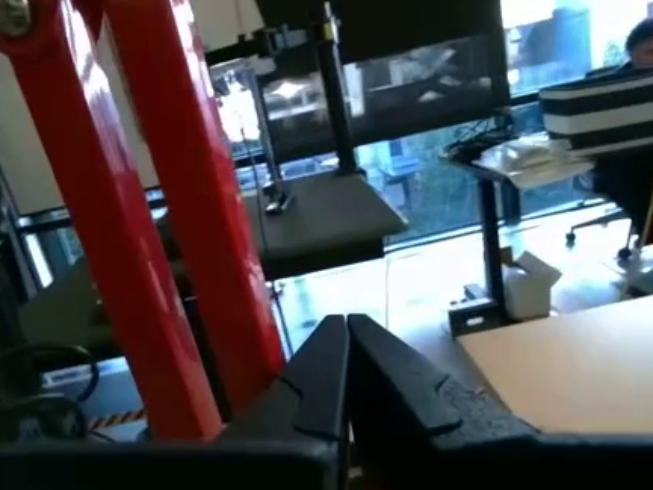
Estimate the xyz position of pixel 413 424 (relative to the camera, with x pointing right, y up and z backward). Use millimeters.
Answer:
(11, -22, -61)

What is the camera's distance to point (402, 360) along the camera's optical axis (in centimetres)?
8.0

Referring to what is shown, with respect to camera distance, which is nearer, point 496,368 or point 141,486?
point 141,486

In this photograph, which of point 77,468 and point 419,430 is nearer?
point 77,468

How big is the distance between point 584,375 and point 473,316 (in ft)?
4.948

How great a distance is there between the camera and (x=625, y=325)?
752mm

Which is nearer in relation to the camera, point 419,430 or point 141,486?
point 141,486

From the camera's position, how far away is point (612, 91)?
5.769ft

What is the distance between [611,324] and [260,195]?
679mm

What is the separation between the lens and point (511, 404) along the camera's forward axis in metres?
0.628

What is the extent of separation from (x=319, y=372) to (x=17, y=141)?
288.2 centimetres

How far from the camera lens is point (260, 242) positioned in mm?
773

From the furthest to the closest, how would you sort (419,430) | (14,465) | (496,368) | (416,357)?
(496,368)
(416,357)
(419,430)
(14,465)

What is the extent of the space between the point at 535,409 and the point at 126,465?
26.30 inches

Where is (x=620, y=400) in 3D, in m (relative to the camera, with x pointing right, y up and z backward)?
(0.353, -0.187, -0.600)

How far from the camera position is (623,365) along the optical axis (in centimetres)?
66.2

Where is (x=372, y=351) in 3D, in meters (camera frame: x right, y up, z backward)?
(0.008, -0.018, -0.084)

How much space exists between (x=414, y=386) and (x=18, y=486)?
5.1 centimetres

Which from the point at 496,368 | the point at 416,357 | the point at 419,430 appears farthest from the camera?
the point at 496,368

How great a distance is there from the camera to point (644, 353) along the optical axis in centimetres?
67.9

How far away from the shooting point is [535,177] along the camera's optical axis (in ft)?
5.877

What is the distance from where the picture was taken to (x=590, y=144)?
181.4 cm

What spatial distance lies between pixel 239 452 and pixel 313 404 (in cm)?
3.2
